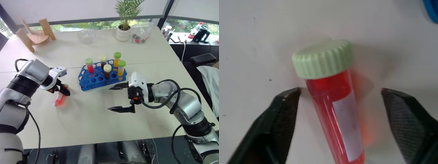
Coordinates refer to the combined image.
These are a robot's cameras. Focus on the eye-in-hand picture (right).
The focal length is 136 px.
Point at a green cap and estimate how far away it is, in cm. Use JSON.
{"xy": [322, 62], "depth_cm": 7.0}
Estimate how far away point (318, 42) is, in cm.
9.3
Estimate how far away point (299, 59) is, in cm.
7.4
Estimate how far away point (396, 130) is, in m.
0.082
